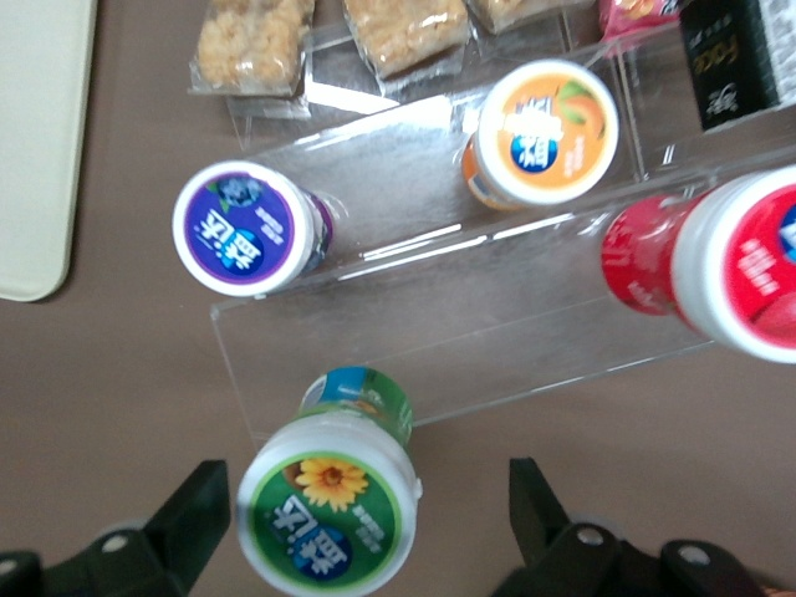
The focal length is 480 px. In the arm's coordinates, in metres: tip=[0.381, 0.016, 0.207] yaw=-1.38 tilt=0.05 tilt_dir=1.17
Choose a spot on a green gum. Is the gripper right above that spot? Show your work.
Green gum: pixel (330, 505)
Where the gripper would land: (373, 463)
Gap right in the picture ≈ -0.011 m
Gap up in the picture ≈ -0.004 m
Picture right, in the arm's axes = (cos(yaw), sin(yaw)) = (cos(-1.38), sin(-1.38)) = (0.190, -0.982)
Picture up, in the arm's axes = (-sin(yaw), cos(yaw)) = (0.982, 0.190)
Move = gap right × picture right + gap up × picture up = -0.011 × (0.190, -0.982) + (-0.004) × (0.982, 0.190) = (-0.006, 0.010) m
Goal = tip + move = (0.381, 0.016) + (-0.006, 0.010) = (0.375, 0.026) m
Length of the move = √((-0.006)² + 0.010²) = 0.012 m
Lined up (within 0.02 m)? 0.012 < 0.02, so yes
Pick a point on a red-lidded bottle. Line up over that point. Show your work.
Red-lidded bottle: pixel (733, 261)
Where the gripper would land: (373, 463)
Gap right in the picture ≈ 0.101 m
Gap up in the picture ≈ 0.064 m
Picture right, in the arm's axes = (cos(yaw), sin(yaw)) = (cos(-1.38), sin(-1.38)) = (0.190, -0.982)
Picture up, in the arm's axes = (-sin(yaw), cos(yaw)) = (0.982, 0.190)
Move = gap right × picture right + gap up × picture up = 0.101 × (0.190, -0.982) + 0.064 × (0.982, 0.190) = (0.082, -0.087) m
Goal = tip + move = (0.381, 0.016) + (0.082, -0.087) = (0.463, -0.071) m
Length of the move = √(0.082² + (-0.087)²) = 0.120 m
Lined up to begin with (within 0.02 m)? 0.120 ≥ 0.02, so no
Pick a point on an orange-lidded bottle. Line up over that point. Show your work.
Orange-lidded bottle: pixel (545, 133)
Where the gripper would land: (373, 463)
Gap right in the picture ≈ 0.065 m
Gap up in the picture ≈ 0.113 m
Picture right, in the arm's axes = (cos(yaw), sin(yaw)) = (cos(-1.38), sin(-1.38)) = (0.190, -0.982)
Picture up, in the arm's axes = (-sin(yaw), cos(yaw)) = (0.982, 0.190)
Move = gap right × picture right + gap up × picture up = 0.065 × (0.190, -0.982) + 0.113 × (0.982, 0.190) = (0.123, -0.042) m
Goal = tip + move = (0.381, 0.016) + (0.123, -0.042) = (0.504, -0.026) m
Length of the move = √(0.123² + (-0.042)²) = 0.130 m
Lined up to begin with (within 0.02 m)? 0.130 ≥ 0.02, so no
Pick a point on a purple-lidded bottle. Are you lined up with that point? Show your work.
Purple-lidded bottle: pixel (240, 229)
Where the gripper would land: (373, 463)
Gap right in the picture ≈ -0.056 m
Gap up in the picture ≈ 0.079 m
Picture right, in the arm's axes = (cos(yaw), sin(yaw)) = (cos(-1.38), sin(-1.38)) = (0.190, -0.982)
Picture up, in the arm's axes = (-sin(yaw), cos(yaw)) = (0.982, 0.190)
Move = gap right × picture right + gap up × picture up = -0.056 × (0.190, -0.982) + 0.079 × (0.982, 0.190) = (0.067, 0.070) m
Goal = tip + move = (0.381, 0.016) + (0.067, 0.070) = (0.448, 0.086) m
Length of the move = √(0.067² + 0.070²) = 0.097 m
Lined up (within 0.02 m)? 0.097 ≥ 0.02, so no
